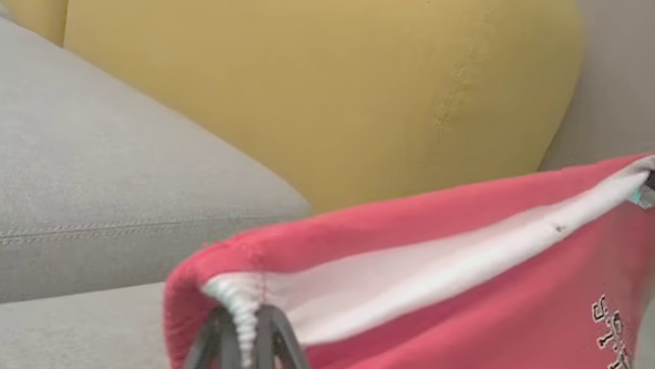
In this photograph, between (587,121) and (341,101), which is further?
(587,121)

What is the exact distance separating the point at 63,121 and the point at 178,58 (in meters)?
0.462

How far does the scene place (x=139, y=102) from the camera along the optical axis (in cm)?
79.4

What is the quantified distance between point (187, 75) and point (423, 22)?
46.0cm

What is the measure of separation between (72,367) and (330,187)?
556 mm

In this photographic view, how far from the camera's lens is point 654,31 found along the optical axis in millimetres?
818

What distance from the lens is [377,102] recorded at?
71.5cm

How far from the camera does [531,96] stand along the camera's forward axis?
29.46 inches

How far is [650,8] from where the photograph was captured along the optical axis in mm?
823

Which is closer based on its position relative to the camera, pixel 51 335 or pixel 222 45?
pixel 51 335

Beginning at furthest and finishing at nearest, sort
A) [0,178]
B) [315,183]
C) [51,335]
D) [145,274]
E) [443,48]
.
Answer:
[315,183], [443,48], [145,274], [0,178], [51,335]

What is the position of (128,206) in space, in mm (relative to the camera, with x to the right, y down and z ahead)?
(-183, 19, 483)

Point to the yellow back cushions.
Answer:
[310, 44]

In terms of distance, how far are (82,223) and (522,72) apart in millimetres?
539

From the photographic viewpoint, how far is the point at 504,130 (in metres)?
0.739

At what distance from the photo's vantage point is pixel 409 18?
0.701 m

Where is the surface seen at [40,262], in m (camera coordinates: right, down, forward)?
(-0.227, 0.059, 0.400)

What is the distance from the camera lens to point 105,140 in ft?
1.863
